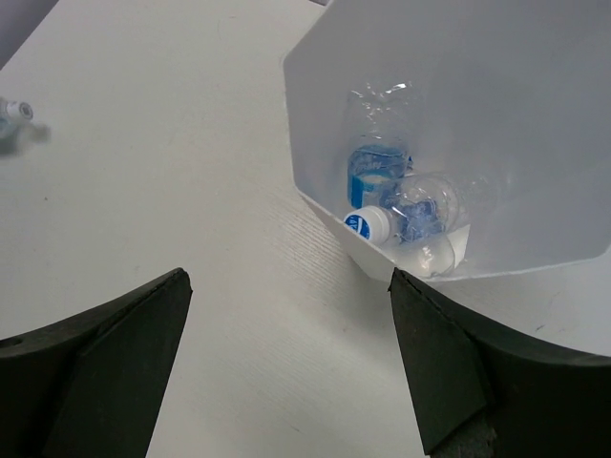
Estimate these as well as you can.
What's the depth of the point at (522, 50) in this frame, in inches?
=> 11.0
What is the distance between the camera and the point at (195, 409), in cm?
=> 46.2
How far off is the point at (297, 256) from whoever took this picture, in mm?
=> 494
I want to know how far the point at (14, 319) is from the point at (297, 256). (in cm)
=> 41.8
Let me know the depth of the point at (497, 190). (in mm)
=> 394
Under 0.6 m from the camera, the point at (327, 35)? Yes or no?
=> yes
